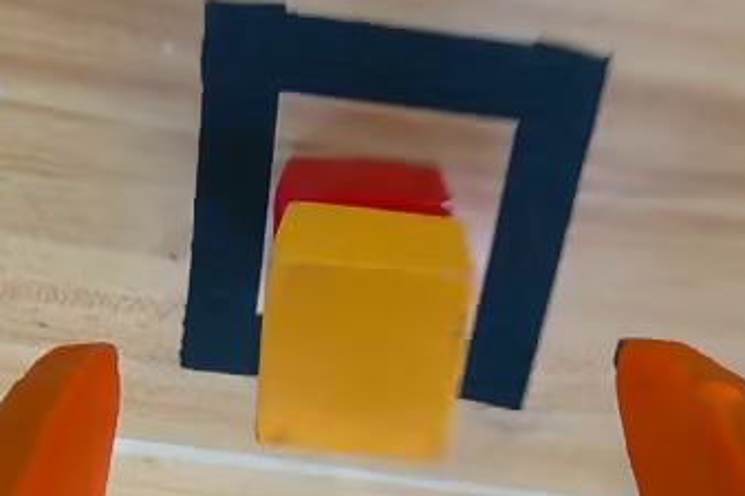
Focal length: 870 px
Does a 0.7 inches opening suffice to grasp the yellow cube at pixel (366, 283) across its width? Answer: nope
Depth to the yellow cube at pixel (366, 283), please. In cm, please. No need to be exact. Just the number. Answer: 16
